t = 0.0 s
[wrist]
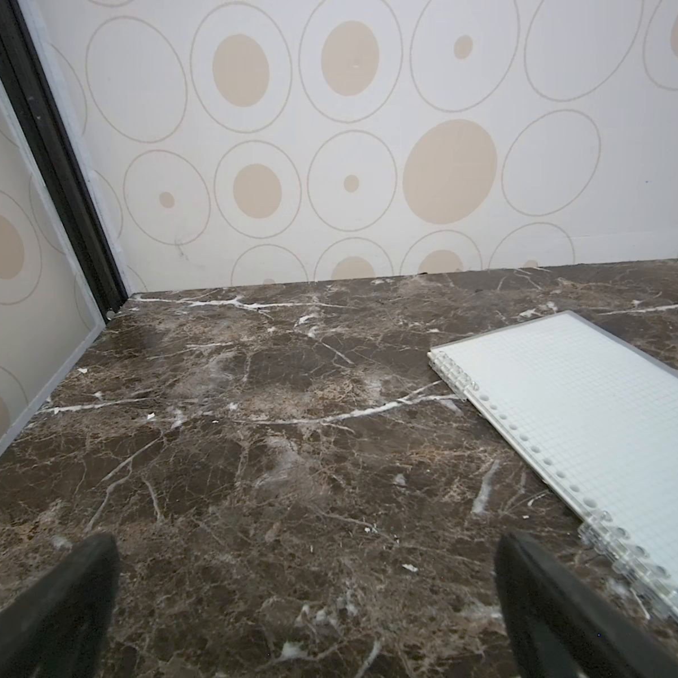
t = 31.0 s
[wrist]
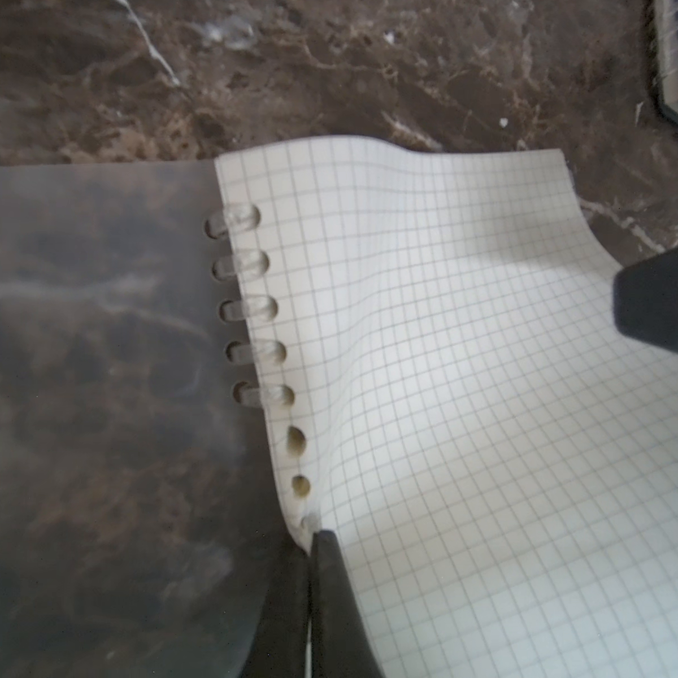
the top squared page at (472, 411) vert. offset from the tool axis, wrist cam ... up: 1.9 centimetres
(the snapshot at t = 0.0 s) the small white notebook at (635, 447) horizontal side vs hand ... right
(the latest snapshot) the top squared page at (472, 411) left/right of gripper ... right
